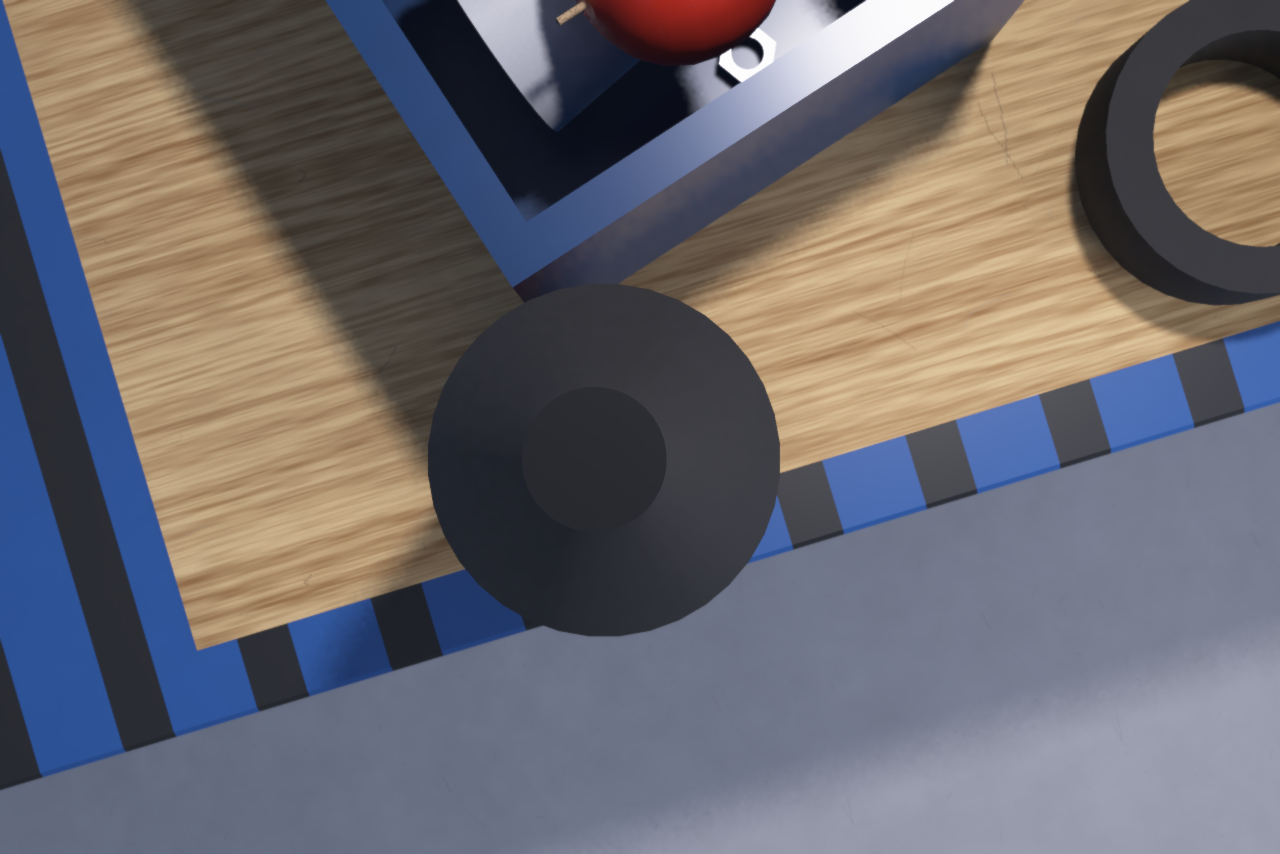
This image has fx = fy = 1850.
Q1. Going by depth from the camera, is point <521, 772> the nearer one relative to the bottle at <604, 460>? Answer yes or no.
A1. No

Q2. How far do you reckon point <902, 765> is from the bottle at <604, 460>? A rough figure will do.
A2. 120 cm

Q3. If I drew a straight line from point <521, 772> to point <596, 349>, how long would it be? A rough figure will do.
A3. 115 cm

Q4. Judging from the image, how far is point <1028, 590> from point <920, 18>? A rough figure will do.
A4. 107 cm

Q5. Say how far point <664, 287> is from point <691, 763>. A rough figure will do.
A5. 90 cm

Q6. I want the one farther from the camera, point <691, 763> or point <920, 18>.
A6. Point <691, 763>

